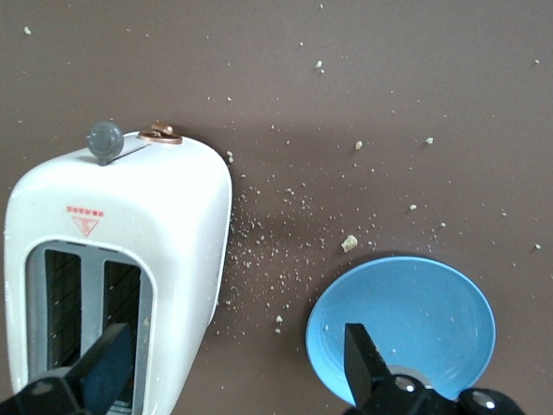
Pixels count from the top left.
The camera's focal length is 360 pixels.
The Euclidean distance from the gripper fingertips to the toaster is 11 cm.
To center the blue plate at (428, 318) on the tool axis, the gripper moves 19 cm right and 10 cm down.
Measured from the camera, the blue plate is 40 cm away.
